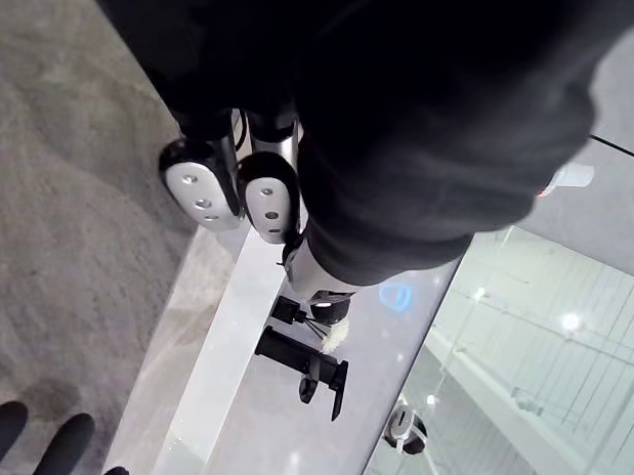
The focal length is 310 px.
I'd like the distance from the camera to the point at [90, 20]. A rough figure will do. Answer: 12 centimetres
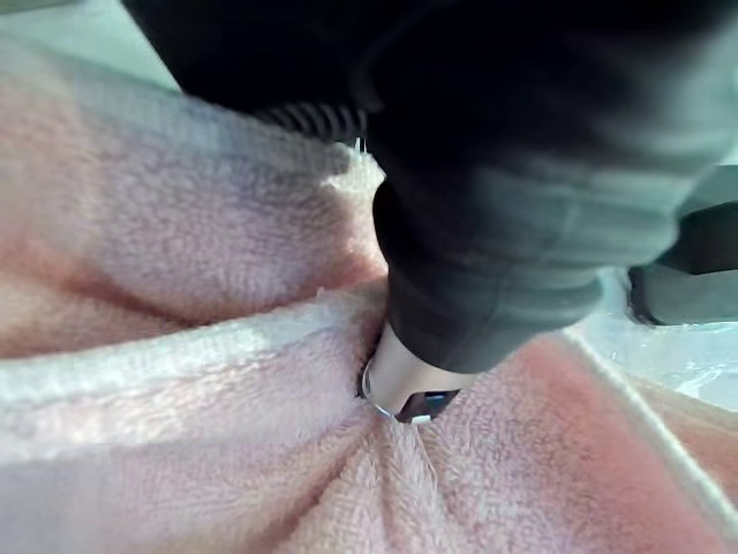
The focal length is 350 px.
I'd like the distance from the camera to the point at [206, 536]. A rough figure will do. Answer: 9 centimetres
